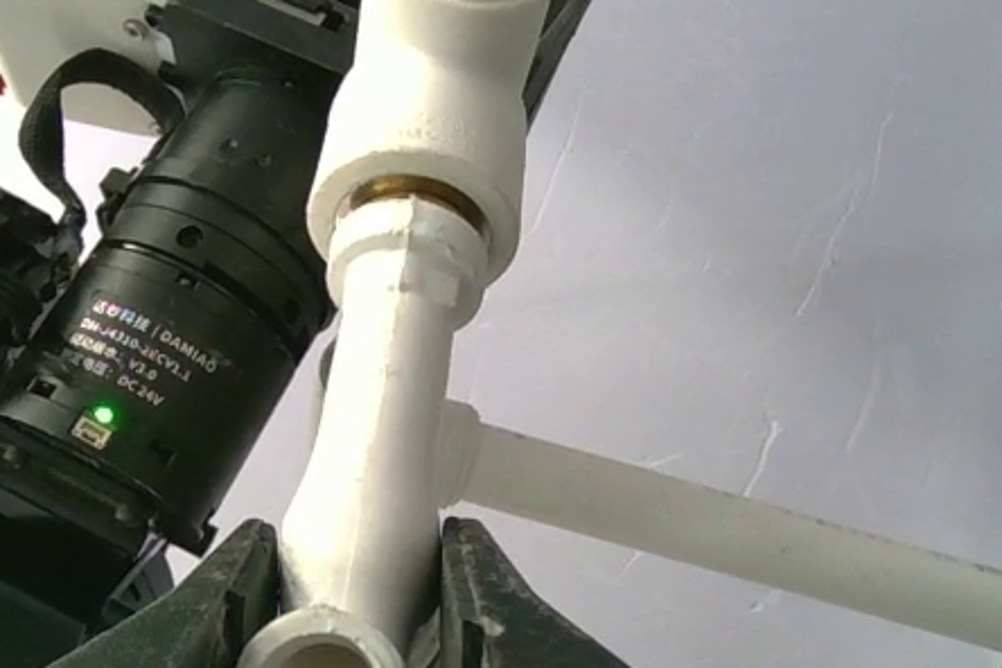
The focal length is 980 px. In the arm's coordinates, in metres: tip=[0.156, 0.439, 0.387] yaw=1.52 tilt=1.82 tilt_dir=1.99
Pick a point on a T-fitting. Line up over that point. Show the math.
T-fitting: at (443, 57)
Spot straight below the gripper: right of the picture
Gap right in the picture ~ 0.085 m (measured in the arm's xy plane; from this camera angle, the point appears left of the landing spot)
Gap up in the picture ~ -0.001 m
Picture right, in the arm's axes = (cos(yaw), sin(yaw)) = (cos(1.52), sin(1.52)) = (0.051, 0.999)
Picture up, in the arm's axes = (-sin(yaw), cos(yaw)) = (-0.999, 0.051)
Move = gap right * picture right + gap up * picture up = 0.085 * (0.051, 0.999) + (-0.001) * (-0.999, 0.051) = (0.005, 0.085) m
Target = tip + move = (0.156, 0.439) + (0.005, 0.085) = (0.161, 0.524) m
Length of the move = sqrt(0.005**2 + 0.085**2) = 0.085 m
Lined up already (within 0.02 m)? 0.085 >= 0.02, so no
